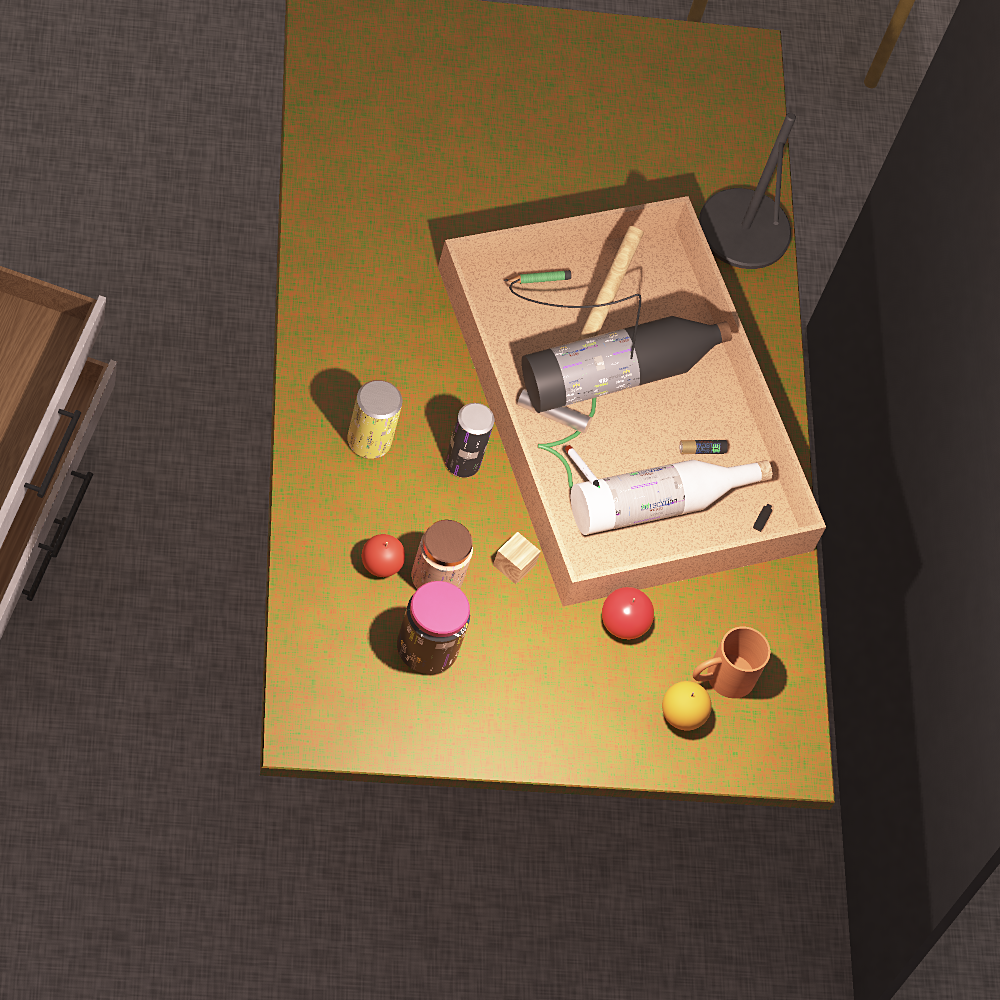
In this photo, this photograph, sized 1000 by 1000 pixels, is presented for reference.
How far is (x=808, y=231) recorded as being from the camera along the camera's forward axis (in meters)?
5.840

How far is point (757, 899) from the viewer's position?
512.0cm

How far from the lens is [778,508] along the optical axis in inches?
175.66

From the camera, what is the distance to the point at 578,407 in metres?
4.491

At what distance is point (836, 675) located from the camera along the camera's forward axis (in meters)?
5.324

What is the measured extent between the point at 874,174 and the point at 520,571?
1943mm

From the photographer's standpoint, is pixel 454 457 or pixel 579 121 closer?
pixel 454 457

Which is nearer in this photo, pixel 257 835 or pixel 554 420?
pixel 554 420

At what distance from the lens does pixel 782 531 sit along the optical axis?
4358mm

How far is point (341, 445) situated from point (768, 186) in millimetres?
864

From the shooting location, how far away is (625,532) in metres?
4.397

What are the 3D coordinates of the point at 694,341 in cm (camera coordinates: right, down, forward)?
(28.7, -23.4, 441.4)

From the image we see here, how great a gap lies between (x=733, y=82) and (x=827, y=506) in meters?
0.954

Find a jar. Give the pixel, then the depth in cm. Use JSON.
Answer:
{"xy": [433, 627], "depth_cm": 412.5}

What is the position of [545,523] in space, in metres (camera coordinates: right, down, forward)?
(0.066, 0.034, 4.321)

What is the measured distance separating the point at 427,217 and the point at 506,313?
0.207m

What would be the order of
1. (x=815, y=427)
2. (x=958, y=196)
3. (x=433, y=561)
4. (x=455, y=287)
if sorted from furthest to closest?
(x=815, y=427) → (x=958, y=196) → (x=455, y=287) → (x=433, y=561)

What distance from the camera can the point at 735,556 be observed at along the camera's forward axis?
14.314ft
